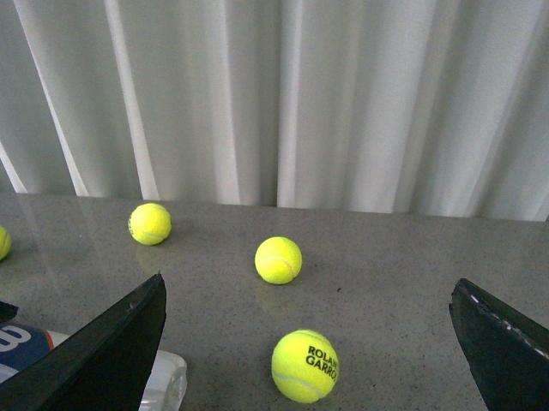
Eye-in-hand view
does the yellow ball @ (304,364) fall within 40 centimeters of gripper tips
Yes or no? yes
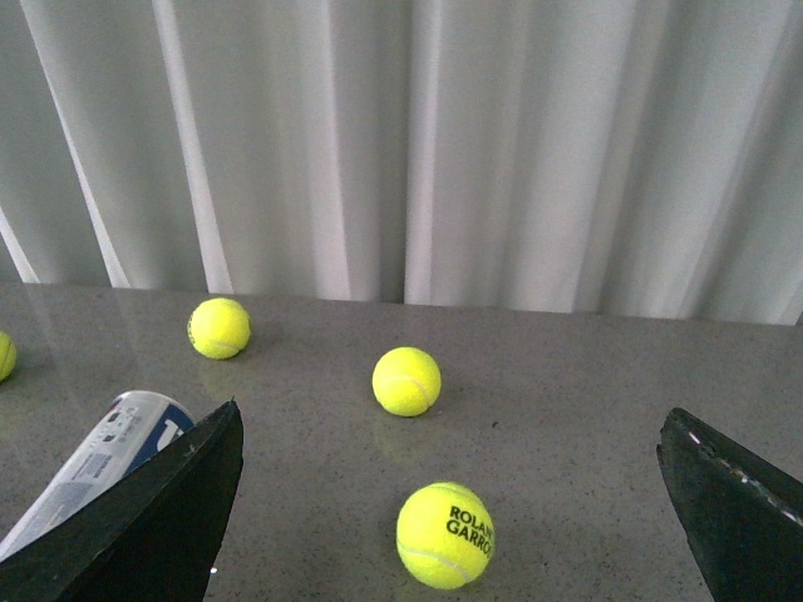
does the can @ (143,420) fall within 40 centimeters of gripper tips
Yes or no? yes
